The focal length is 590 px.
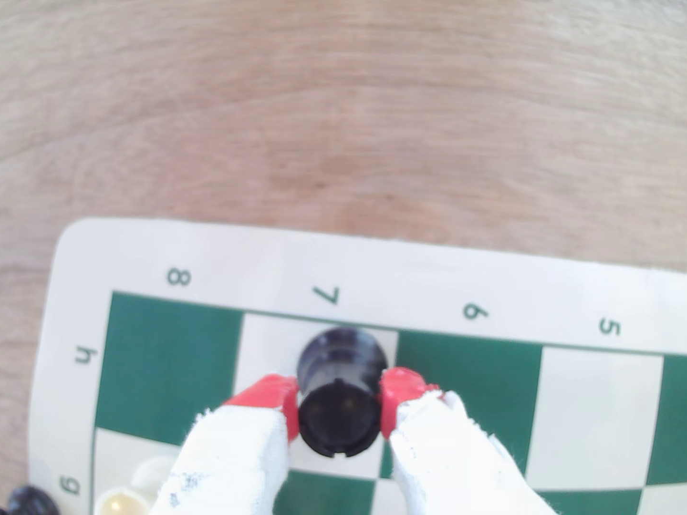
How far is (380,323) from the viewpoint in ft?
0.468

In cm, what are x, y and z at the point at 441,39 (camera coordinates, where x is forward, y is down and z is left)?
(15.9, -6.4, -2.9)

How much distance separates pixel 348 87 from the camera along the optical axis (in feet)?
0.514

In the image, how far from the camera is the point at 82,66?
16.4 centimetres

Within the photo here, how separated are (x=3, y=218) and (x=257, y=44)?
95 mm

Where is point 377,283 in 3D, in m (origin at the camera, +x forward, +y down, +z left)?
(0.145, 0.006, -0.008)

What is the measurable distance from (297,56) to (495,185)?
0.066 meters

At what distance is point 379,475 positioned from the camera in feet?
0.443

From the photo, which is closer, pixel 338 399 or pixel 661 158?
pixel 338 399

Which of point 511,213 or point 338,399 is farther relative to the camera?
point 511,213

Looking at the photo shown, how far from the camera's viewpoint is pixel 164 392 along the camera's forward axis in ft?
0.464

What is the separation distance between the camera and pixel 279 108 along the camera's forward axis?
15.6cm

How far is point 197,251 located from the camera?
149mm

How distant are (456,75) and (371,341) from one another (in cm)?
7.9

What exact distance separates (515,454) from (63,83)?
0.173 meters

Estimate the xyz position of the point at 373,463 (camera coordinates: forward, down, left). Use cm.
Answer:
(13.6, 5.0, -0.8)

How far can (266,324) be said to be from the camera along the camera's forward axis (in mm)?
144

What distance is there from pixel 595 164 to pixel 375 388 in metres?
0.090

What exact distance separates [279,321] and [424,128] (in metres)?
0.063

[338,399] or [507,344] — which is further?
[507,344]

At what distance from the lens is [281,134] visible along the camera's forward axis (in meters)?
0.155
